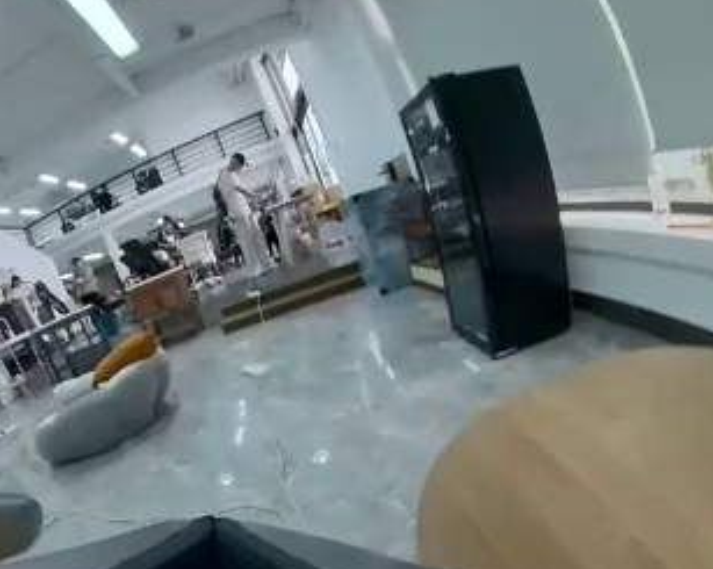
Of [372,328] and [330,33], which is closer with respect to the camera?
[372,328]

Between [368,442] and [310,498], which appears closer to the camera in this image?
[310,498]

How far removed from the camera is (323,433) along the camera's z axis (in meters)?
1.198

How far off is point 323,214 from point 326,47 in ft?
6.714

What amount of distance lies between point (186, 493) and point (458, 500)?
1.059m

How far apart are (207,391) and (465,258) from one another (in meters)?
1.494

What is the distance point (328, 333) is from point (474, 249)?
3.916 ft

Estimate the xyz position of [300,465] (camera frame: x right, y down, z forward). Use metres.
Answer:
(-0.150, 0.578, 1.031)

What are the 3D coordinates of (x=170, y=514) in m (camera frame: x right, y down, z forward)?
(-0.544, 0.733, 0.845)

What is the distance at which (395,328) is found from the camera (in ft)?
6.889

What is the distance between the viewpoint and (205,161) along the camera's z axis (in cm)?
701.2

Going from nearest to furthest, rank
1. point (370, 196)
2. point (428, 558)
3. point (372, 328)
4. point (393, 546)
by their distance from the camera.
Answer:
point (428, 558), point (393, 546), point (372, 328), point (370, 196)

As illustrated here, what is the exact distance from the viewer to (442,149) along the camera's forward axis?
1.390 meters

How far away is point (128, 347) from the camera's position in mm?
1464

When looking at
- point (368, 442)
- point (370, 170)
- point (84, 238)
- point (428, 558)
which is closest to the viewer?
point (428, 558)

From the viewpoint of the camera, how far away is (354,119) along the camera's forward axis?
3.637 metres

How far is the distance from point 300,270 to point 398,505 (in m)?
3.367

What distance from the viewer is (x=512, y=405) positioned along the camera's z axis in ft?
1.345

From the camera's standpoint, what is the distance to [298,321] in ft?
9.297

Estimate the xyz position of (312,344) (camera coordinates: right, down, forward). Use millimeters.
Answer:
(-264, 374, 2190)

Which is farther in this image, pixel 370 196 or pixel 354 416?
pixel 370 196

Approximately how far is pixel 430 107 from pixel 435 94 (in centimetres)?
6.6

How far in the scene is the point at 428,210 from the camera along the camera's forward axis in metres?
1.692
